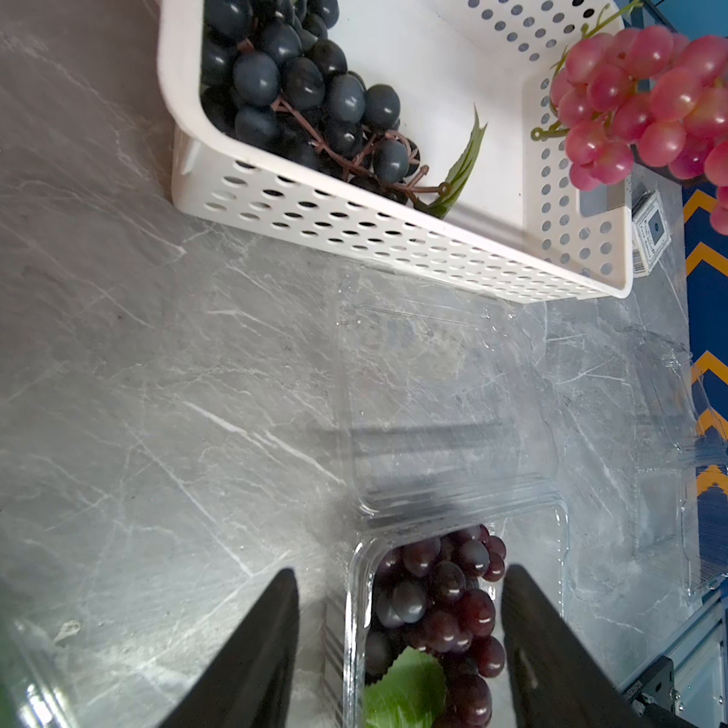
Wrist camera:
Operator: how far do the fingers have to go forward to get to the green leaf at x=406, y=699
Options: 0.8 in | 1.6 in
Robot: 1.6 in
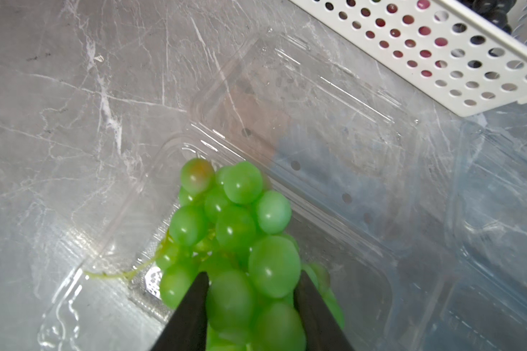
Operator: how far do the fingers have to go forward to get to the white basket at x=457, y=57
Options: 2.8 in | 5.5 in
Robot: 5.5 in
